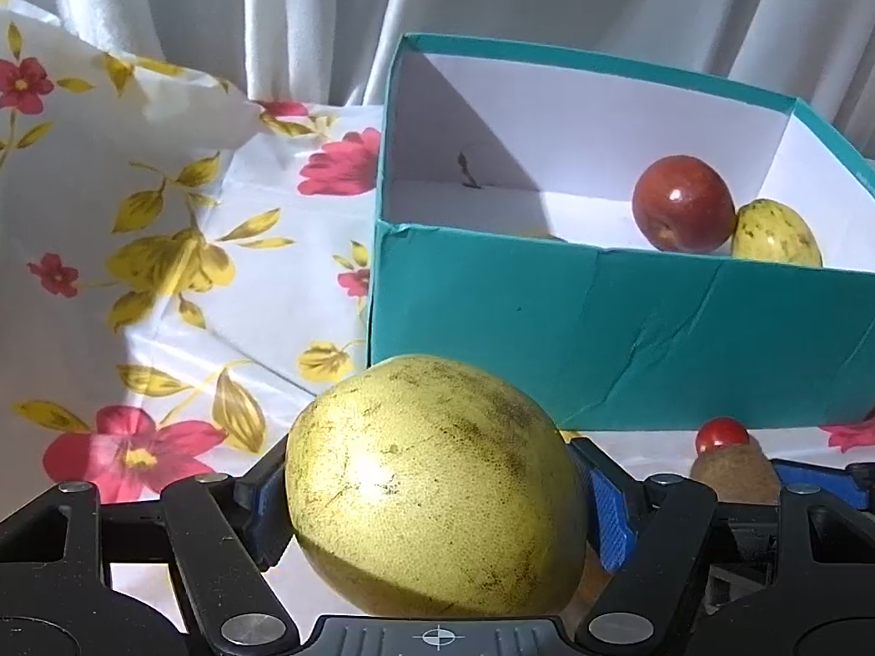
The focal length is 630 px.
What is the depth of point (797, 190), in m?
0.385
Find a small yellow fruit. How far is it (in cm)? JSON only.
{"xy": [775, 237], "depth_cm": 34.1}
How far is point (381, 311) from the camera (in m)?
0.234
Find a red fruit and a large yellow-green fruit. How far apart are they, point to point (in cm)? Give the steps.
Red fruit: pixel (684, 202), depth ≈ 35.0 cm
Large yellow-green fruit: pixel (436, 485), depth ≈ 9.6 cm
Difference across the image ≈ 17.3 cm
Depth difference = 35.0 - 9.6 = 25.4 cm
Straight-line distance = √(difference across the image² + depth difference²) = √(17.3² + 25.4²) = 30.7 cm
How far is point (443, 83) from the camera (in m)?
0.381
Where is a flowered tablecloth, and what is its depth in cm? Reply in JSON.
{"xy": [19, 281], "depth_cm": 28.3}
